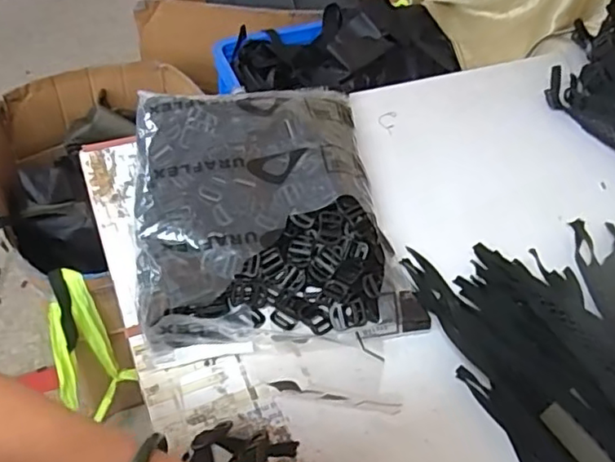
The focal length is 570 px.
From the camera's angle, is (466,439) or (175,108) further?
(175,108)

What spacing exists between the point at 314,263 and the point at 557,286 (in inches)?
9.61

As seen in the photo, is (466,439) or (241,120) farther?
(241,120)

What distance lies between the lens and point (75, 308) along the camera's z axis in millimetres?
884

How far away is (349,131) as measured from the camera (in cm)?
68.4

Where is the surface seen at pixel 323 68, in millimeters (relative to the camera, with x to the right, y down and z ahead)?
(31, -315, 1111)

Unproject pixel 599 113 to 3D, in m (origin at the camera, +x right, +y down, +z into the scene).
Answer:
(0.399, -0.161, 0.786)

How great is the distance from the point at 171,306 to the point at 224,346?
64mm

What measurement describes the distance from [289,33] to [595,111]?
1.961ft

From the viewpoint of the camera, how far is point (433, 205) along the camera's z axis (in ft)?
2.273

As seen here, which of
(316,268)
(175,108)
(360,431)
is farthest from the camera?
(175,108)

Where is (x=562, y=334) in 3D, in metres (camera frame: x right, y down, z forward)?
(0.236, 0.095, 0.531)

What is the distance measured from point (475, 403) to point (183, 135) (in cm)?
41.5

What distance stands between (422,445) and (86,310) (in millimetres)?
598

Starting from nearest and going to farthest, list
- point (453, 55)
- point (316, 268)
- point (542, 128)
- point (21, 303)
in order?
point (316, 268)
point (542, 128)
point (453, 55)
point (21, 303)

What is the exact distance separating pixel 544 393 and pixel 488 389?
4.8cm

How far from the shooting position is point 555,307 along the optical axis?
54.5 cm

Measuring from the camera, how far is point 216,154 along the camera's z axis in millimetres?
633

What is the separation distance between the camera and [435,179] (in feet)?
2.384

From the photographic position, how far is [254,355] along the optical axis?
1.790 feet

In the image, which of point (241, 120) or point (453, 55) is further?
point (453, 55)

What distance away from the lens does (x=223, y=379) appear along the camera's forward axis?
1.734 feet

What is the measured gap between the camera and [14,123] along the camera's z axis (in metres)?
1.141
